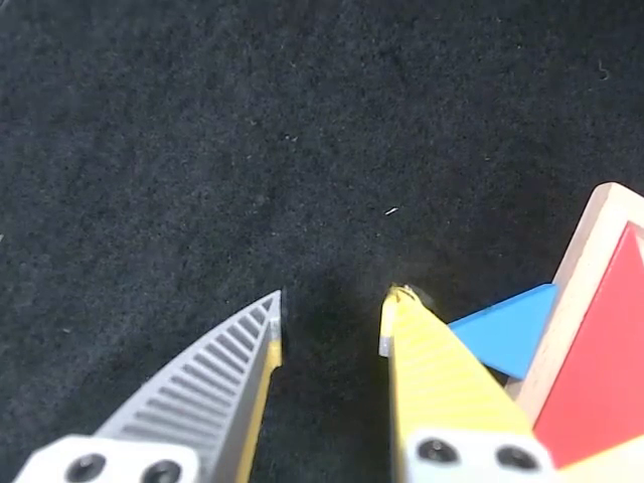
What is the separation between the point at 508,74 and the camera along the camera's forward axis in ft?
0.522

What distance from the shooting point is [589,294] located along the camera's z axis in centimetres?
15.3

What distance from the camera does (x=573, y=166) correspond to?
16.0cm

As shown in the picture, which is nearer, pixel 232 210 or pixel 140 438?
pixel 140 438

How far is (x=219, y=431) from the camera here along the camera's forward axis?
0.275 feet

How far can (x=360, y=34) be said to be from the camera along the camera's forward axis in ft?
0.506

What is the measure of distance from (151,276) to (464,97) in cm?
11.9

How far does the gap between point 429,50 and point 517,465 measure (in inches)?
5.11

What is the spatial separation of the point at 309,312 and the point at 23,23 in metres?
0.128

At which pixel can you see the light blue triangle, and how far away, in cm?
(508,327), 15.0 cm

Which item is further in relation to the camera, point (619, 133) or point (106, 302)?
point (619, 133)

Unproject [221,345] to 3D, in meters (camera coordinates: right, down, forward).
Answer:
(-0.021, 0.026, 0.110)

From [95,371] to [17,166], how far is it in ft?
0.221

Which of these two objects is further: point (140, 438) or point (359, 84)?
point (359, 84)

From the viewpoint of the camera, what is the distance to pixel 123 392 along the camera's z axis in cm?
14.1

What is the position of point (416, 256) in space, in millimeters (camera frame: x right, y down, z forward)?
(35, 7, 153)

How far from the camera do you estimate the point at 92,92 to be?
0.473ft

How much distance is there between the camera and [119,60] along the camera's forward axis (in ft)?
0.477
